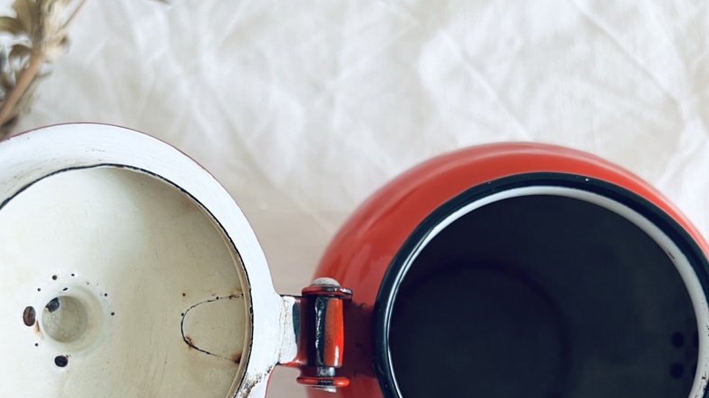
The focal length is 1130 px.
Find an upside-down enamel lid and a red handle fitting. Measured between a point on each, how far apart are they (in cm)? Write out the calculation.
Upside-down enamel lid: at (83, 323), depth ≈ 30.5 cm
Red handle fitting: at (322, 334), depth ≈ 29.6 cm
Offset in the image plane ≈ 6.4 cm
Depth offset = 30.5 - 29.6 = 0.9 cm
Distance = sqrt(offset in the image plane^2 + depth offset^2) = sqrt(6.4^2 + 0.9^2) = 6.5 cm
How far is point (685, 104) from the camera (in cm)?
39.9
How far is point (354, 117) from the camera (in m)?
0.392
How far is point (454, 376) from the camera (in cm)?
34.7
